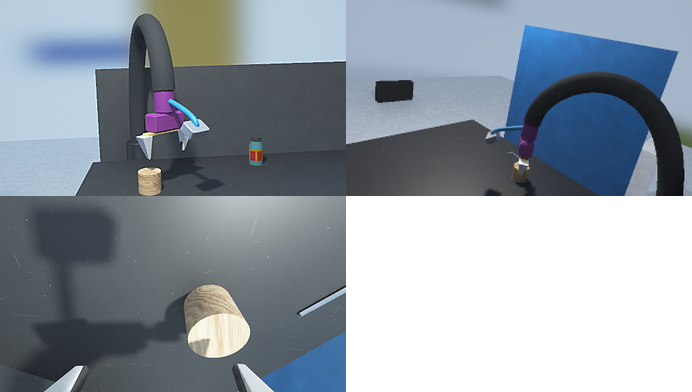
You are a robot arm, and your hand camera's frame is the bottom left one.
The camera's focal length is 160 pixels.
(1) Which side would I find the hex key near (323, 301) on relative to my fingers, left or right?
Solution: Right
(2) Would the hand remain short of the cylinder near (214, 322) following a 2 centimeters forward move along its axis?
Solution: Yes
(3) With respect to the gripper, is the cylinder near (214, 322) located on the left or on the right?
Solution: Right
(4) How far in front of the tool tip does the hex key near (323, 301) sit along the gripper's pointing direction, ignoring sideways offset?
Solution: 8.6 centimeters
